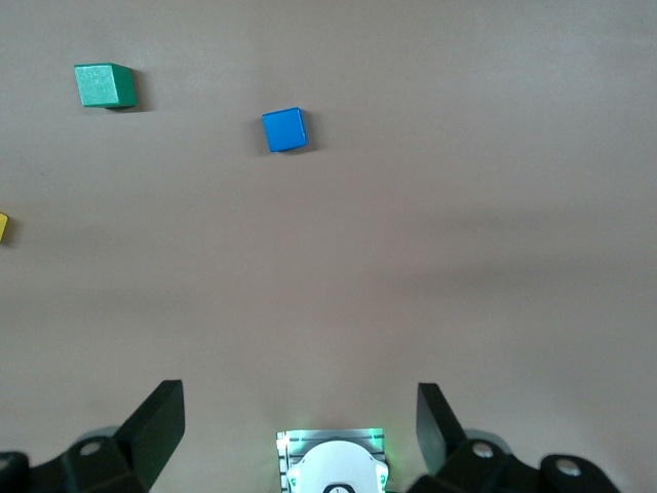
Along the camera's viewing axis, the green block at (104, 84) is 49.7cm out.
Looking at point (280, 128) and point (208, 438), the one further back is point (208, 438).
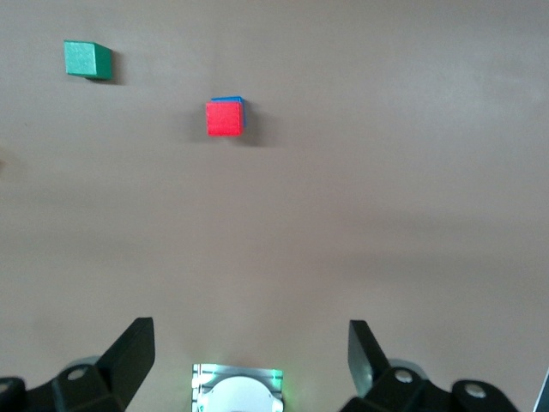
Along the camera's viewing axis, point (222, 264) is 65.7cm out.
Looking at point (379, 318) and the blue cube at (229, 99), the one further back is point (379, 318).
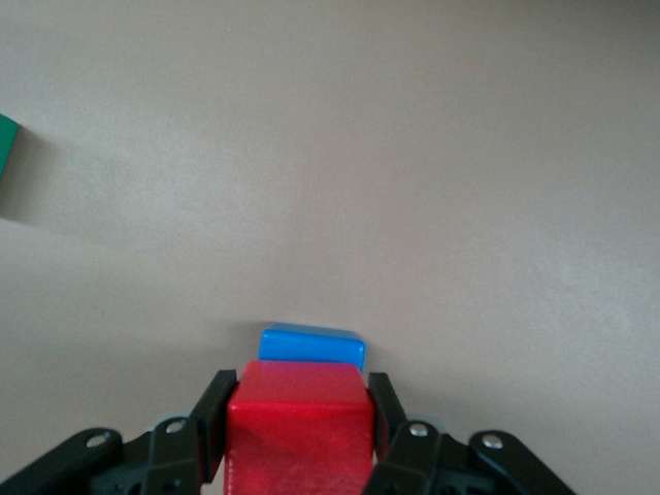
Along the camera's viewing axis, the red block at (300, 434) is 13.5cm out.
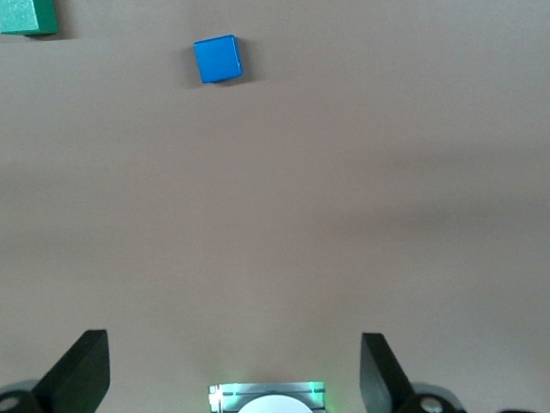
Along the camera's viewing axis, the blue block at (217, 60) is 51.4cm out.
